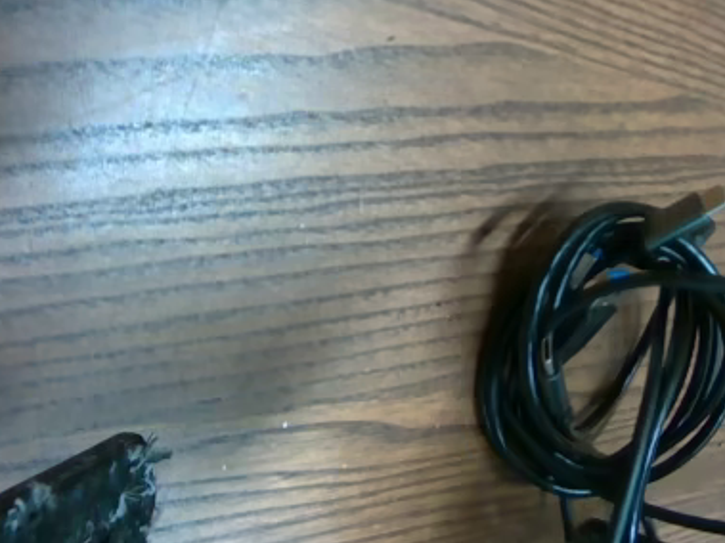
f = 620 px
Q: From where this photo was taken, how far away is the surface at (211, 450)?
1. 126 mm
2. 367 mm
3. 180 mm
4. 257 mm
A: 3.
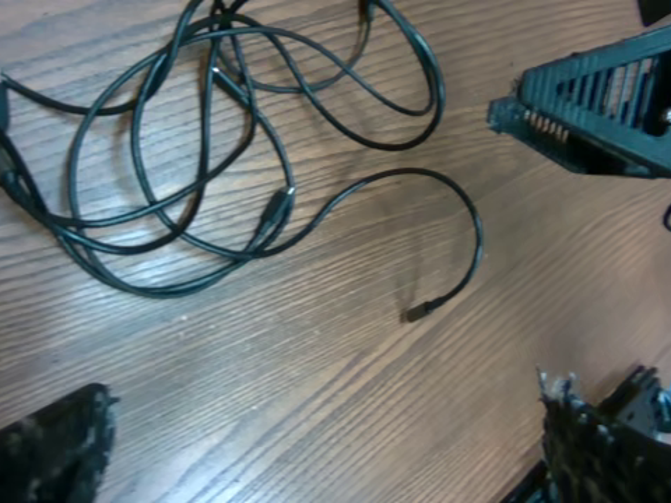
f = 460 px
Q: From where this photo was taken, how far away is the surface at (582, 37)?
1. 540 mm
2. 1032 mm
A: 1.
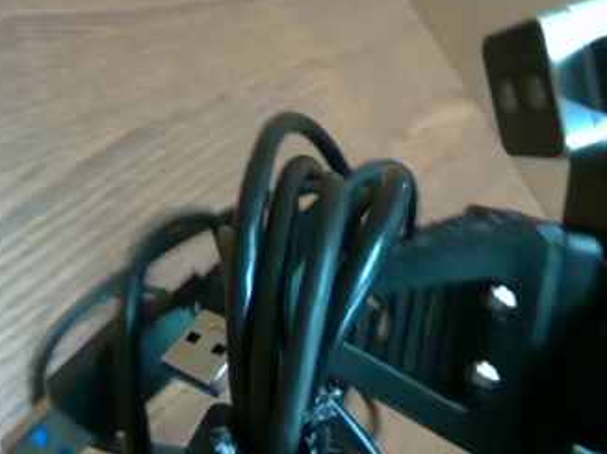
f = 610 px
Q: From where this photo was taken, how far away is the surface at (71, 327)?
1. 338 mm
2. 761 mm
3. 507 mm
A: 1.
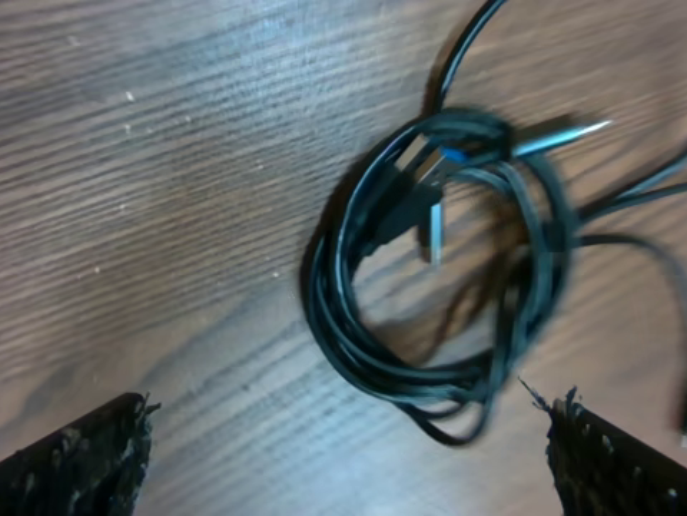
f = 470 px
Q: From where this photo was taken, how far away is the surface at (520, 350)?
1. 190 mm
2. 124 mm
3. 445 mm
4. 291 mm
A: 1.
